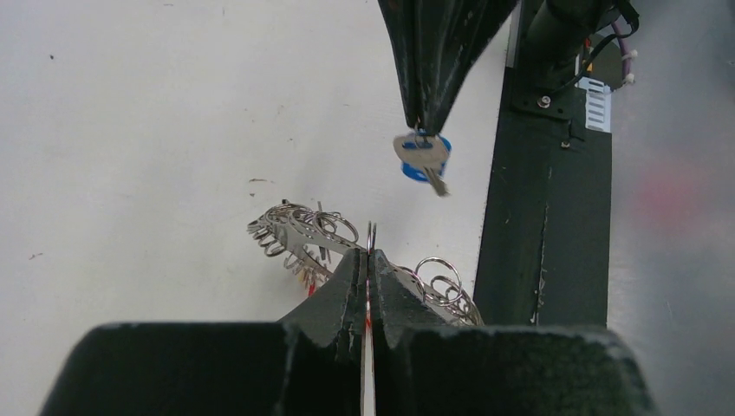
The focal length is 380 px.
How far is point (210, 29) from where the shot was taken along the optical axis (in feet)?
1.443

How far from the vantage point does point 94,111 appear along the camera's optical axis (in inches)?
15.77

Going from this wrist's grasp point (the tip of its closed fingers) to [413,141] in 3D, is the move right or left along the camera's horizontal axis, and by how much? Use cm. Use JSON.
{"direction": "right", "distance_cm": 2.0}

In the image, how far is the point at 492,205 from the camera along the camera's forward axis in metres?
0.390

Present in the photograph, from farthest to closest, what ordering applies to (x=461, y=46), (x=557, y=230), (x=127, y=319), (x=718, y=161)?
(x=718, y=161), (x=557, y=230), (x=127, y=319), (x=461, y=46)

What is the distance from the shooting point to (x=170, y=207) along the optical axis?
0.374 meters

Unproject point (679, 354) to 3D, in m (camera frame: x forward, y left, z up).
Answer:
(0.351, -0.289, -0.135)

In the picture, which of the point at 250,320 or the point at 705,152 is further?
the point at 705,152

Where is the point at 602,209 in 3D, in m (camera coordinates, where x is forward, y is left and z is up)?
(0.394, -0.243, 0.002)

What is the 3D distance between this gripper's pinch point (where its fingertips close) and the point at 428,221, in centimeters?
24.1

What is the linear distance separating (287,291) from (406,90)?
0.258 m

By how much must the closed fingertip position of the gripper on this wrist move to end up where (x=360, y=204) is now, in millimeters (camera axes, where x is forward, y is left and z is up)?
(237, 10, 26)

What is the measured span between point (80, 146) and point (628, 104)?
614 mm

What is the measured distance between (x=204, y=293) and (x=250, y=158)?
0.468 ft

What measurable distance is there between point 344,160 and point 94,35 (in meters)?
0.330

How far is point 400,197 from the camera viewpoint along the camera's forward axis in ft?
1.280

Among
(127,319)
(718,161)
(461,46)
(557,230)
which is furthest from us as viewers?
(718,161)

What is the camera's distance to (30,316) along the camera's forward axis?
33.7 centimetres

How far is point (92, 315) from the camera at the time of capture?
0.339 meters

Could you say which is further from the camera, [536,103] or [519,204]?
[536,103]

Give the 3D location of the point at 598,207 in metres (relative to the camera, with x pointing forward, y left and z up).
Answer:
(0.394, -0.239, 0.004)

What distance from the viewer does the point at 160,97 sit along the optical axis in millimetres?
409

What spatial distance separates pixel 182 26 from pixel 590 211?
0.506m

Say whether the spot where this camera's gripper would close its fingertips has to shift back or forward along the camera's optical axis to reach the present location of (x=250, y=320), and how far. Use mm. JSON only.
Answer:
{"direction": "forward", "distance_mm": 195}

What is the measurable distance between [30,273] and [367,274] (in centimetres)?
39.7

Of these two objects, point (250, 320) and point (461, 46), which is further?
point (250, 320)

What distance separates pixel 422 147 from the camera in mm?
171
